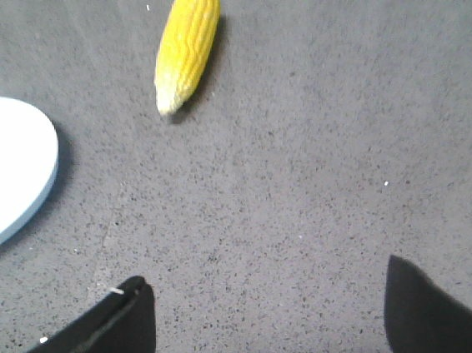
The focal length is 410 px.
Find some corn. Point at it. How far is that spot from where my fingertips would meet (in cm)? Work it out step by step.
Where the fingertips would meet: pixel (274, 302), depth: about 11.7 cm
Corn: pixel (186, 43), depth: about 39.6 cm
Forward = object depth - fingertip depth = 39.6 - 11.7 = 27.9 cm
Right of the fingertips: about -7.8 cm
Down from the fingertips: about -17.2 cm
Distance = sqrt(forward^2 + right^2 + down^2) = sqrt(27.9^2 + (-7.8)^2 + (-17.2)^2) = 33.7 cm
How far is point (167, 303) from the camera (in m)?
0.280
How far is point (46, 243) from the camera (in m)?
0.311
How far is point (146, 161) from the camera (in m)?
0.357
